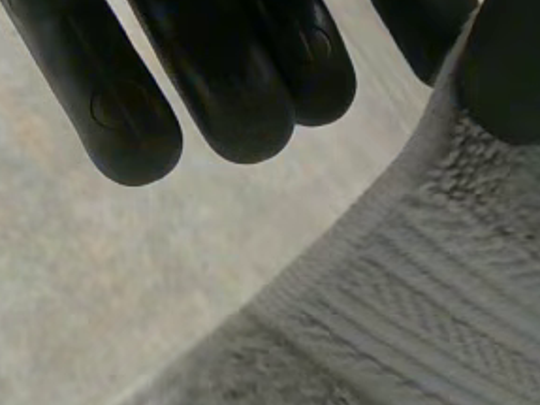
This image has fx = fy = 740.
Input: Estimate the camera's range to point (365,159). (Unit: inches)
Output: 28in
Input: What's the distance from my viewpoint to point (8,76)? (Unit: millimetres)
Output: 673mm
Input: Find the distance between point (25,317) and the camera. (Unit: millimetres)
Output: 679mm
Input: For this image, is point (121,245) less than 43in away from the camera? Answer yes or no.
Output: yes
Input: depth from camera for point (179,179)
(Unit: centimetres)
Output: 69cm
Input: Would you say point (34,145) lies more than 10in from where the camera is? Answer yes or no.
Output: yes
